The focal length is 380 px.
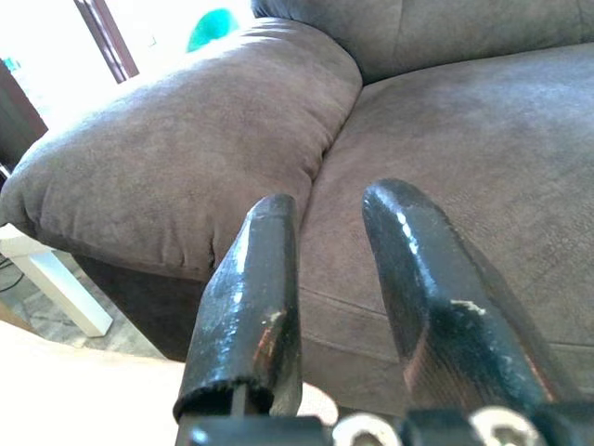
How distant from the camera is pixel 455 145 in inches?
15.00

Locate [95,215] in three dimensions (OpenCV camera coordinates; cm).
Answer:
(-15.8, 0.2, 29.4)

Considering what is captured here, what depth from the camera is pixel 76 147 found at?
1.020ft

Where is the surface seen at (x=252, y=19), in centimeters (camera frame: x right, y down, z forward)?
(-8.4, -39.0, 74.9)

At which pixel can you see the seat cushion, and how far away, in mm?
[445, 138], 395 mm

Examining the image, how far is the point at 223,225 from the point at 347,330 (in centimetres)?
14.1

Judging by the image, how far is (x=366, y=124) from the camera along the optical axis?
1.616 feet

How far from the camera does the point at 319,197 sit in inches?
15.44

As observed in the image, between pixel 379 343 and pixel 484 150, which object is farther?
pixel 484 150

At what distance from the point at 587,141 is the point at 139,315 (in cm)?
50.8

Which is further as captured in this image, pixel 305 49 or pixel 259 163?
pixel 305 49

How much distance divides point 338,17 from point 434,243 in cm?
67.7

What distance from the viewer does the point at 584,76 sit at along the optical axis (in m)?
0.427

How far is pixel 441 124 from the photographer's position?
16.61 inches

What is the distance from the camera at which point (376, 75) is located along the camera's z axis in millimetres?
678

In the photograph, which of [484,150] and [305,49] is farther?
[305,49]

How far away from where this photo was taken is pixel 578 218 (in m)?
0.287

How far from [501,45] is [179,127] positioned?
0.552 meters
